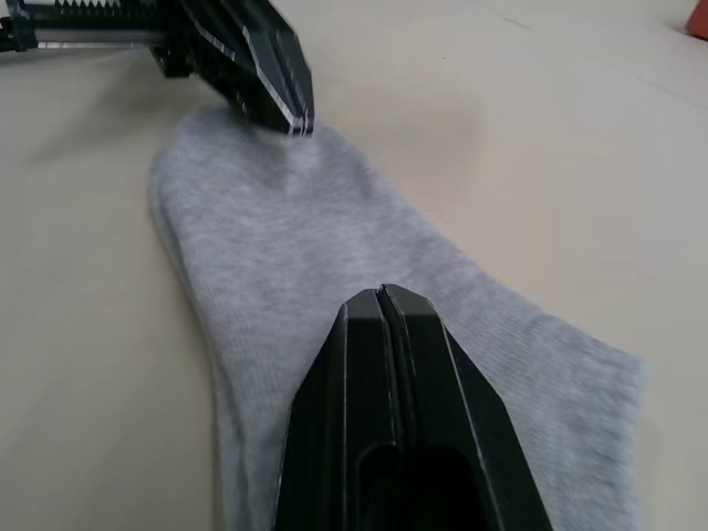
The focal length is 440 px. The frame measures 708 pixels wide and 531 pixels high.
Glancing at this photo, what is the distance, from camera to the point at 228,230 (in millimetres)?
127

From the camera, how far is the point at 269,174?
0.150 meters

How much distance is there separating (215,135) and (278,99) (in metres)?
0.035

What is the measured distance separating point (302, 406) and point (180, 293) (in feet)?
0.235

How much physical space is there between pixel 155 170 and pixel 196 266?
0.058 m

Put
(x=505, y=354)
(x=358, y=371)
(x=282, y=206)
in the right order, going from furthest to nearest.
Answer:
1. (x=282, y=206)
2. (x=505, y=354)
3. (x=358, y=371)

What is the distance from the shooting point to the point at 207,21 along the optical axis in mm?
156

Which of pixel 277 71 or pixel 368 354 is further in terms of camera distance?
pixel 277 71

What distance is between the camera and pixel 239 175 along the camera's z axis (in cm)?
14.7

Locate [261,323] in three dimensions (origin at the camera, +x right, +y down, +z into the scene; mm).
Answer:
(-21, 14, 101)

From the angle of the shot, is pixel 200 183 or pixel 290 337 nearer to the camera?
pixel 290 337

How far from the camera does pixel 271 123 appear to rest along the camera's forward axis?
0.160 metres

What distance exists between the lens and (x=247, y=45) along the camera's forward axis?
0.149 m

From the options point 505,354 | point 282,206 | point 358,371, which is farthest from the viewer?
point 282,206

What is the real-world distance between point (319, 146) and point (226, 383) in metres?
0.104

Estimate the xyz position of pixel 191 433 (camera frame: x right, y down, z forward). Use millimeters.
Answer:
(-35, 37, 95)

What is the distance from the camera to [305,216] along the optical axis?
135 mm

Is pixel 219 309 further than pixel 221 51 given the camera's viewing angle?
No

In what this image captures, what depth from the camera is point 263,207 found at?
13.7 centimetres

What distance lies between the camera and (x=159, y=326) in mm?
116

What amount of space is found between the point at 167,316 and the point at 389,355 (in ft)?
0.242

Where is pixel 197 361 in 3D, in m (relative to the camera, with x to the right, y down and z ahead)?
(-0.038, 0.024, 0.106)

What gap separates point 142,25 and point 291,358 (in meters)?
0.165
